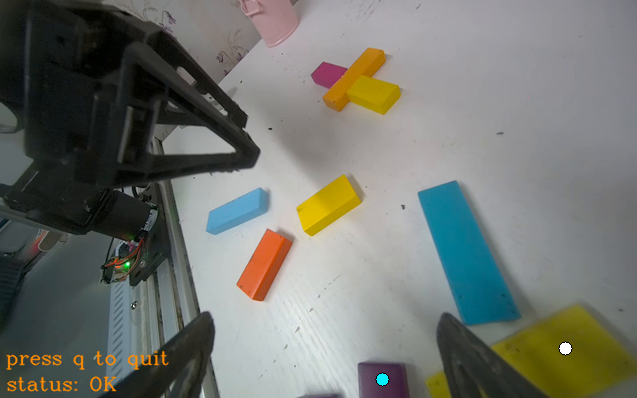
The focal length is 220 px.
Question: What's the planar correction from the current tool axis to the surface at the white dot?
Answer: right by 12.1 cm and down by 2.4 cm

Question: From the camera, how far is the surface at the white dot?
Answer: about 11.0 cm

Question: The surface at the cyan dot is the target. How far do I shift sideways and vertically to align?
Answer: right by 3.8 cm and down by 6.8 cm

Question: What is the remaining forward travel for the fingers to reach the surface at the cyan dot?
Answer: about 1.4 cm

